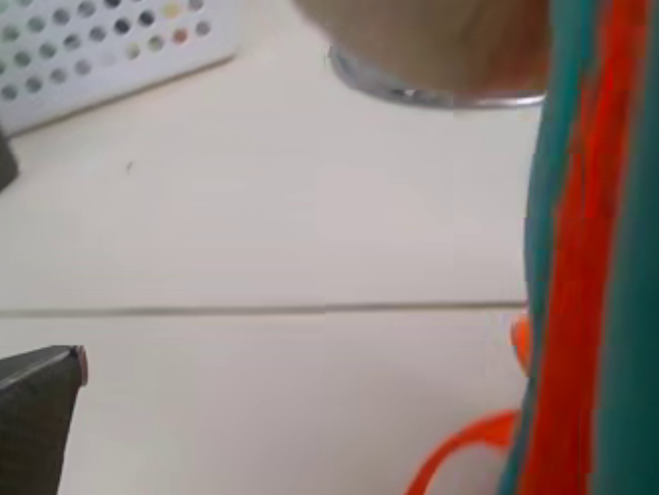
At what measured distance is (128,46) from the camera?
44.9cm

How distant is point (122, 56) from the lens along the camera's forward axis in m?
0.449

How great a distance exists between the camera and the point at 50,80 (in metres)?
0.436

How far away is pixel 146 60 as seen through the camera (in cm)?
45.7

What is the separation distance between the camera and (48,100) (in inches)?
17.36

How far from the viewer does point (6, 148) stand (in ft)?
1.347

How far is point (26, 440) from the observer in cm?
7.9
